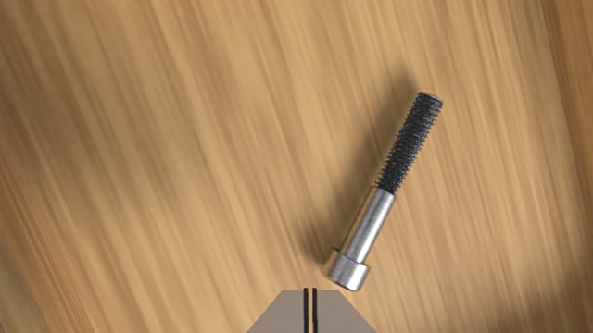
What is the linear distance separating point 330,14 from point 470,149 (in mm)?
58

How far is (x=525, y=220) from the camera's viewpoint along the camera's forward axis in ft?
0.554

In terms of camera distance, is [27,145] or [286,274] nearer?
[27,145]

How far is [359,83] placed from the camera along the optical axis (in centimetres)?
14.7

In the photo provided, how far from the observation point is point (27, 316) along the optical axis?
0.101 m

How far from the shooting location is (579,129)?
164mm

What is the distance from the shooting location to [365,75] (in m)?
0.147

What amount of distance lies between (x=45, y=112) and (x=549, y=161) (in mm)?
144

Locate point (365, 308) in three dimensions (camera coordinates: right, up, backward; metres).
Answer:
(0.020, -0.041, -0.157)

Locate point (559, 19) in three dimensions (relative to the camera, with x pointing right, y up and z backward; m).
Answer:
(0.076, 0.042, -0.156)

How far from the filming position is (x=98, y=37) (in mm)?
127

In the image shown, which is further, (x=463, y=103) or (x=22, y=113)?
(x=463, y=103)

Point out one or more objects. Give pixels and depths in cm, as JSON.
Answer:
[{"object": "bolt", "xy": [381, 198], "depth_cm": 14.3}, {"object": "tray", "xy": [281, 156], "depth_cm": 14.4}]

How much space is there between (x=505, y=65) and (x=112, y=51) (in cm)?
11.0

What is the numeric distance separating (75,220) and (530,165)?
5.18 inches

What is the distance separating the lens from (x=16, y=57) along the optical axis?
12.3 centimetres

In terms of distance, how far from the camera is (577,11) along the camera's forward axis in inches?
5.84
